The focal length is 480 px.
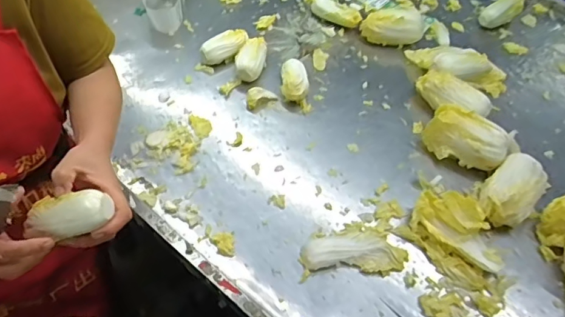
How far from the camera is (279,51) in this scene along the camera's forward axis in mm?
1019

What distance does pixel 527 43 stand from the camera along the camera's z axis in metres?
1.134

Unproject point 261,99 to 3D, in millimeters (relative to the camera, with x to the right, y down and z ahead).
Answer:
(-40, -116, 923)

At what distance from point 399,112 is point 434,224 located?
0.862ft

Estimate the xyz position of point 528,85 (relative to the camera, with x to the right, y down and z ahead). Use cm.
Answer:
(53.2, -15.9, 105.7)

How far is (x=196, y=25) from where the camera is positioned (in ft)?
3.482

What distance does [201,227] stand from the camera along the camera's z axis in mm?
757

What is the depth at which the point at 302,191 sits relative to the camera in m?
0.826

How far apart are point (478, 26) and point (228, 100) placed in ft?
2.097

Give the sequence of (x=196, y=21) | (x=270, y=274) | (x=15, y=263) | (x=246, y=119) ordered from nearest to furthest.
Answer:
1. (x=15, y=263)
2. (x=270, y=274)
3. (x=246, y=119)
4. (x=196, y=21)

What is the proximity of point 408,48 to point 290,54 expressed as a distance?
27.2 cm

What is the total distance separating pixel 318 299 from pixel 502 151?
420 mm

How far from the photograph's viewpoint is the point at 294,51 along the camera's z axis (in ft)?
3.360

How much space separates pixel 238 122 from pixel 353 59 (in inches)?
12.49

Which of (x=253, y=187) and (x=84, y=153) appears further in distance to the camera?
(x=253, y=187)

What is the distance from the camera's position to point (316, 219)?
79.6 cm

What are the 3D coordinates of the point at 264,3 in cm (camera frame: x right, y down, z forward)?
(-4.3, -36.5, 111.6)

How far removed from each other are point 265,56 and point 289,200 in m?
0.325

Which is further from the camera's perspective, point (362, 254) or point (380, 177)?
point (380, 177)

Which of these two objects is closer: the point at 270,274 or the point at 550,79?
the point at 270,274

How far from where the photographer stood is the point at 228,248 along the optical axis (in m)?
0.735

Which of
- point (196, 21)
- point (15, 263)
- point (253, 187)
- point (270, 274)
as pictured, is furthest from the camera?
point (196, 21)

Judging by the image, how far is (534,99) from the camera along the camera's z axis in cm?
103.1
